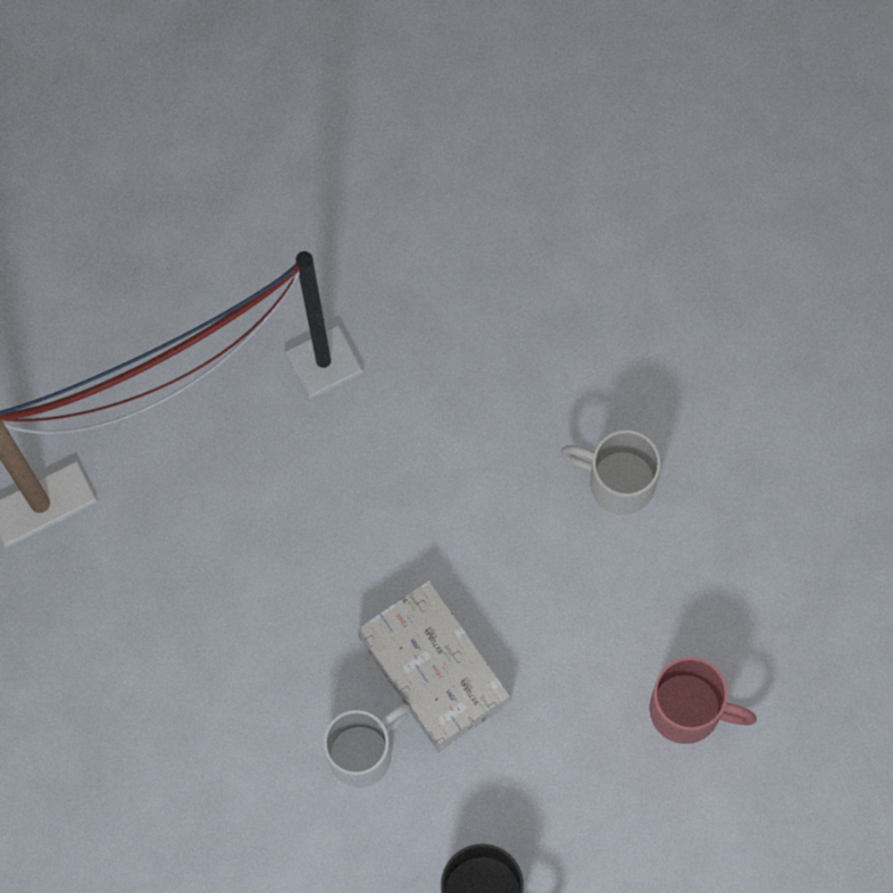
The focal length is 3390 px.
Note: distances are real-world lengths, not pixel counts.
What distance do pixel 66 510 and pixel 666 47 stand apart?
851 millimetres

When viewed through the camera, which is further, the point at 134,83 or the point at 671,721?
the point at 134,83

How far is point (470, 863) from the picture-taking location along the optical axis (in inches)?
142.36

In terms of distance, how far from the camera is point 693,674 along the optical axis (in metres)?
3.647

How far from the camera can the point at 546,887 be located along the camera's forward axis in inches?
142.26

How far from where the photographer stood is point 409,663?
11.846 ft

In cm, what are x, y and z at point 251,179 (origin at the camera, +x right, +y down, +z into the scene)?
(-21.8, -29.9, 379.4)

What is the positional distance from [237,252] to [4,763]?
2.040ft

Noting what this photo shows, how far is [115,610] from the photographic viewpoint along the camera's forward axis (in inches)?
145.11

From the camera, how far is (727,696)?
355.0 centimetres

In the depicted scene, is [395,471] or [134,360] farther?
[395,471]

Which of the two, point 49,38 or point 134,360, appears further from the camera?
point 49,38

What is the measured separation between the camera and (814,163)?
149.21 inches

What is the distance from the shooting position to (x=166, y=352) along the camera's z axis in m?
3.408

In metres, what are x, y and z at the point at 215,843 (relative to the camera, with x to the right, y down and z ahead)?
(-0.247, 0.425, 3.628)

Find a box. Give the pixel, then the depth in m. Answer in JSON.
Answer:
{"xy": [433, 666], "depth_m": 3.610}

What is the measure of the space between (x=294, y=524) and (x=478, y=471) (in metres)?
0.210

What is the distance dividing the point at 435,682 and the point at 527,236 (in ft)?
1.720
